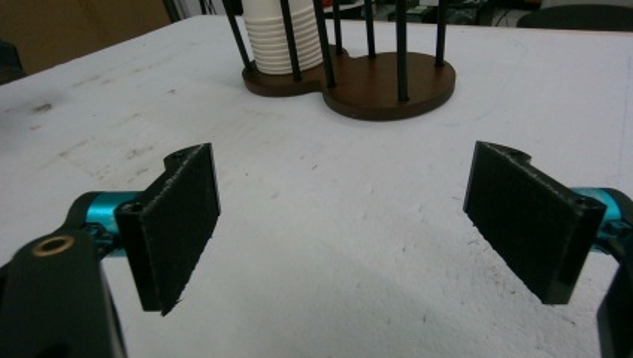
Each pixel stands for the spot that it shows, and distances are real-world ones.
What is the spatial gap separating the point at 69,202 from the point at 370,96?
223mm

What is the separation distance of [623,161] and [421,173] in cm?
10.1

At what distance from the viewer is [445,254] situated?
143 millimetres

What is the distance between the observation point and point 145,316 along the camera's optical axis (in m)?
0.14

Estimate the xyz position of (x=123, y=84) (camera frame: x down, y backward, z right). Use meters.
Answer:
(-0.114, -0.388, -0.232)

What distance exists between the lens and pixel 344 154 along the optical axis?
0.21 meters

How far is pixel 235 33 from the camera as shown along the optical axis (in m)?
0.30

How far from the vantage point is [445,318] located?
0.12 metres

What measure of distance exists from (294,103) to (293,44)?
1.90 inches

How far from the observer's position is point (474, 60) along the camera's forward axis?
0.945ft

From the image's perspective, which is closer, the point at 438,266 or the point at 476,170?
the point at 476,170

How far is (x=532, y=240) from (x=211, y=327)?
4.73 inches

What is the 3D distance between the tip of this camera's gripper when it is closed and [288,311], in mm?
56

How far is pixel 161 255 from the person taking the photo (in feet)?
0.24

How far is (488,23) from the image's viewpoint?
1.59 meters

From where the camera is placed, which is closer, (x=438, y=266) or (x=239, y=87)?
(x=438, y=266)

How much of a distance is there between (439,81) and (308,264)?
17.6 cm

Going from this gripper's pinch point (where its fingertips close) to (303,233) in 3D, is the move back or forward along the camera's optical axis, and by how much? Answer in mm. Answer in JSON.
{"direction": "forward", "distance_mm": 52}

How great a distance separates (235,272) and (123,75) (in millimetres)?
379

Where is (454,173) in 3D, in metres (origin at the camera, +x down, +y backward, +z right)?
(-0.003, -0.181, 0.077)

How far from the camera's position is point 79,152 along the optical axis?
0.884 ft

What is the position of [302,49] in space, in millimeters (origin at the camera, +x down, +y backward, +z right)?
(-116, -292, -12)

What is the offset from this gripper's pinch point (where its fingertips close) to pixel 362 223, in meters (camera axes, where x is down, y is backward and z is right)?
(0.016, -0.051, 0.014)

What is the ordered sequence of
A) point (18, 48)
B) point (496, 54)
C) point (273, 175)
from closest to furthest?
point (273, 175), point (496, 54), point (18, 48)

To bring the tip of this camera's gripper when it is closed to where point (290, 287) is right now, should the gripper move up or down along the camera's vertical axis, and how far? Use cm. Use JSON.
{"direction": "down", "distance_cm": 4.1}

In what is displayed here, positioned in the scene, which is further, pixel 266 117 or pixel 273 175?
pixel 266 117

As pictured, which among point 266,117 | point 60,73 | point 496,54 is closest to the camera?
point 266,117
